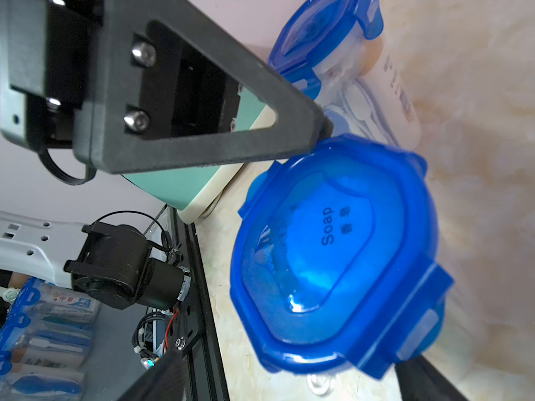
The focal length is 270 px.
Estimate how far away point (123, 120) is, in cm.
9.7
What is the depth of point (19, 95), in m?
0.093
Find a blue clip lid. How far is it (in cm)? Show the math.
Pixel: (334, 263)
Endpoints: (335, 373), (351, 134)
Size in pixels = sqrt((351 - 335)^2 + (373 - 134)^2) = 240 px
Real size: about 7.9 cm
Depth = focal length * real size / size in pixels = 270 * 7.9 / 240 = 8.9 cm
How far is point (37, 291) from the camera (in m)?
0.570
